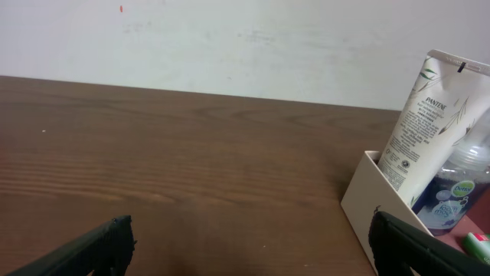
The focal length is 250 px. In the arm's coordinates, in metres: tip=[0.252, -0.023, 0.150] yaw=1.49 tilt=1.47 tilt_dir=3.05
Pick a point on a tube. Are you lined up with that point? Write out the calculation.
Tube: pixel (429, 131)
Spot straight below the gripper: below the image
Gap right in the image ~ 0.171 m
Gap up in the image ~ 0.133 m
Image right, in the arm's axes = (cos(yaw), sin(yaw)) = (cos(1.49), sin(1.49)) = (0.081, 0.997)
Image up, in the arm's axes = (-sin(yaw), cos(yaw)) = (-0.997, 0.081)
Move = gap right * image right + gap up * image up = 0.171 * (0.081, 0.997) + 0.133 * (-0.997, 0.081) = (-0.119, 0.181) m
Goal = tip + move = (0.252, -0.023) + (-0.119, 0.181) = (0.133, 0.158) m
Length of the move = sqrt((-0.119)**2 + 0.181**2) = 0.217 m
Lined up (within 0.02 m)? 0.217 >= 0.02, so no
